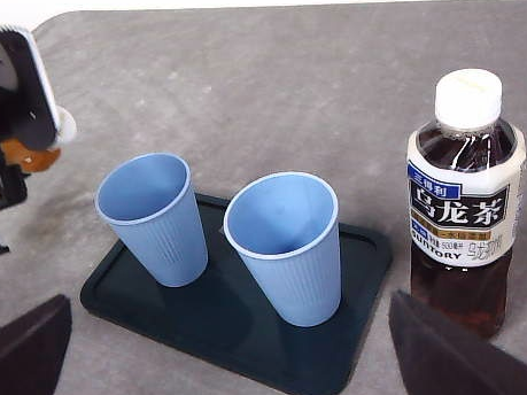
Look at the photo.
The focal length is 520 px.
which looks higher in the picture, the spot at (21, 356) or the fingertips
the fingertips
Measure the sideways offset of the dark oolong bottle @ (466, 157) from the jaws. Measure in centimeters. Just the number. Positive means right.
+12.1
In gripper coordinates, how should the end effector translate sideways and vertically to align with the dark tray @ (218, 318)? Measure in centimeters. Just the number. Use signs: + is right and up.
(-1.0, -19.5)
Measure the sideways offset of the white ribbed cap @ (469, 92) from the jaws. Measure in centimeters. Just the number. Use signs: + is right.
+11.9
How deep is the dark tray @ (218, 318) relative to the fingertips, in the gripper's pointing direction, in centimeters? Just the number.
26.8
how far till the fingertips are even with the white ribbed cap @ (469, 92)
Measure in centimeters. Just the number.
15.5
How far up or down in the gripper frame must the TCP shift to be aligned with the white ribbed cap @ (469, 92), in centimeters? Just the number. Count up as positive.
+2.2
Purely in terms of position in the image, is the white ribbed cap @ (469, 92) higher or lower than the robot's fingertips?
higher
